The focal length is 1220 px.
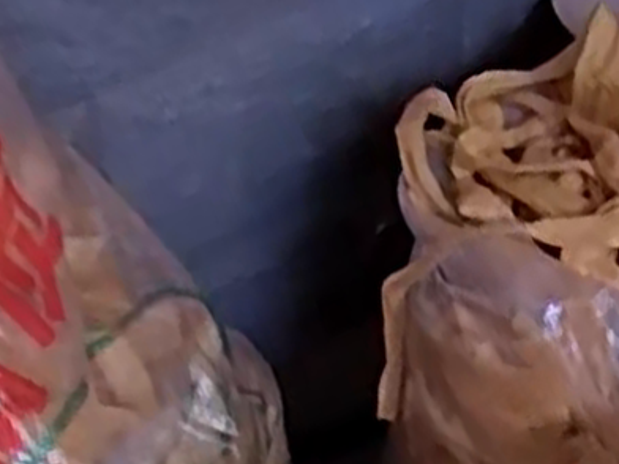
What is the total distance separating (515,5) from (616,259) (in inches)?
18.51

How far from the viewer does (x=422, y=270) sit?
76.6cm

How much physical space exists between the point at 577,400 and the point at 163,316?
0.237 metres

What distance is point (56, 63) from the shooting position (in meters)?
0.864

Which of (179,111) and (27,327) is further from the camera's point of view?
(179,111)

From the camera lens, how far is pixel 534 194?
2.693 feet

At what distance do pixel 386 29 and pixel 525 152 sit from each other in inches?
9.76

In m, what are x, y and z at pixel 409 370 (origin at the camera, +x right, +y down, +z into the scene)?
(0.066, 0.091, 0.803)

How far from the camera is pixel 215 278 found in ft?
3.581

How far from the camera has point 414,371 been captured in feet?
2.634

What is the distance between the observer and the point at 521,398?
70.3 cm

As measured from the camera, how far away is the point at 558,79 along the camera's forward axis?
3.132 feet

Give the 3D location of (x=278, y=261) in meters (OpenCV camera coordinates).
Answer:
(-0.027, 0.027, 1.131)

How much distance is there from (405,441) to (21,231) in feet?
1.266

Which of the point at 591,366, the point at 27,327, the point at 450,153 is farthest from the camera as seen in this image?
the point at 450,153

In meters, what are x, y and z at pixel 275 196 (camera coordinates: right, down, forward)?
(-0.028, -0.030, 1.082)

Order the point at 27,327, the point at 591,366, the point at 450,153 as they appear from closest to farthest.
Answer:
the point at 27,327
the point at 591,366
the point at 450,153

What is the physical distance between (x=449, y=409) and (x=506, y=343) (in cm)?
7.7

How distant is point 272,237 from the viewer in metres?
1.107

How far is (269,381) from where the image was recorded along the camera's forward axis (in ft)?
2.509

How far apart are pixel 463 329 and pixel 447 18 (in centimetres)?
45.1
